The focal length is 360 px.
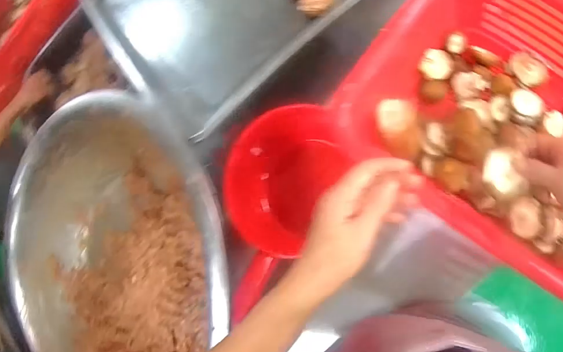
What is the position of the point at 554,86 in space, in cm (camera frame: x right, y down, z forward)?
(43.1, -16.5, 44.4)

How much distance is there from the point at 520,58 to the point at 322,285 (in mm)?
494

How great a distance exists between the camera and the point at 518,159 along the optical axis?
0.953 feet

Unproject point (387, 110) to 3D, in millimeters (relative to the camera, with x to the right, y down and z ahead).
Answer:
(134, -87, 443)

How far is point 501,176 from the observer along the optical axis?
0.980 ft

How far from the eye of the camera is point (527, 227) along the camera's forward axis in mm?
397

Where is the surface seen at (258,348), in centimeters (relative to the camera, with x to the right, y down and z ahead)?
(-2.5, 13.8, 26.7)

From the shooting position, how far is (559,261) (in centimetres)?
37.1

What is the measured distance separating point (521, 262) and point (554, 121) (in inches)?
9.90

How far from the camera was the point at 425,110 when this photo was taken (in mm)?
489

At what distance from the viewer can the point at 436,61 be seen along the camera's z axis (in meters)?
0.481

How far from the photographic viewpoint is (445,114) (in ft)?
1.580

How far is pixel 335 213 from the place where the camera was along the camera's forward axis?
278 millimetres

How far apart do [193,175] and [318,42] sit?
0.311m

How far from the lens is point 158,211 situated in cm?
58.9
